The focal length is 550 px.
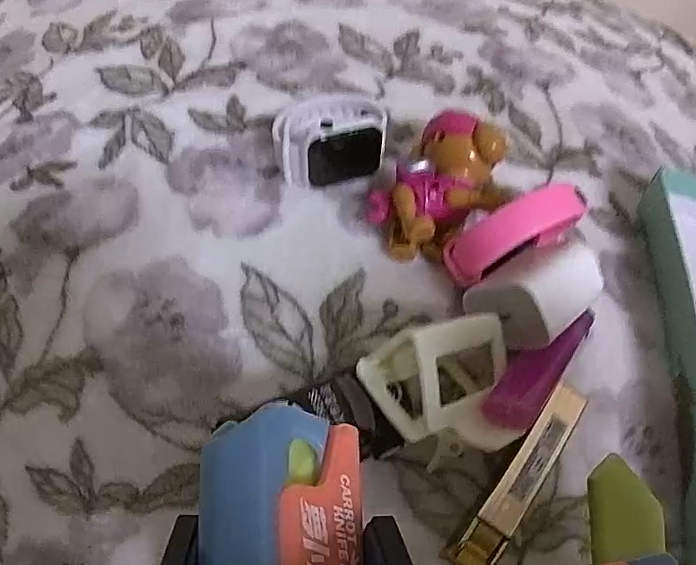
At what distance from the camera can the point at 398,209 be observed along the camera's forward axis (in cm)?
22.9

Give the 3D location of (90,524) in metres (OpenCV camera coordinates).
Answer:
(-0.092, 0.084, 0.167)

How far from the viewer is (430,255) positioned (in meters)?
0.239

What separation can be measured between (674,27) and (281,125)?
1.399 feet

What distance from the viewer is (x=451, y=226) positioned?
0.774ft

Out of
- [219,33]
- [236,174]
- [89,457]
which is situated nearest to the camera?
[89,457]

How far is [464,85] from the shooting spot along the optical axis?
1.021ft

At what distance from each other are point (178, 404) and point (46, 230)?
11.4cm

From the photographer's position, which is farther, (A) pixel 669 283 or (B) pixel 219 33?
(B) pixel 219 33

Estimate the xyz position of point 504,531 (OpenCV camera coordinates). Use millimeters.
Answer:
(54, 80, 165)

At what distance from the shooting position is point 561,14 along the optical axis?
1.260ft

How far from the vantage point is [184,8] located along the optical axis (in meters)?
0.339

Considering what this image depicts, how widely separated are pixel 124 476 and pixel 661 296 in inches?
10.03

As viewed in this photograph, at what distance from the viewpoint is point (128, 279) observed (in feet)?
0.728

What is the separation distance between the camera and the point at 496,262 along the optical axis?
0.216m

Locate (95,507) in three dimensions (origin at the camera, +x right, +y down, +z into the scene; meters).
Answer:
(-0.091, 0.079, 0.171)

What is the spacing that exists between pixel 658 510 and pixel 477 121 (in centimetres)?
17.8

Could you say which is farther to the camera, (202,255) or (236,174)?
(236,174)

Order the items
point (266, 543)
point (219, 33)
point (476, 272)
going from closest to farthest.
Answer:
point (266, 543) → point (476, 272) → point (219, 33)

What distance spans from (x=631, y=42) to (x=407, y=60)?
0.716ft

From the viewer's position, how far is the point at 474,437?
173 millimetres

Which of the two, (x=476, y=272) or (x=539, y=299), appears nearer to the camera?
(x=539, y=299)
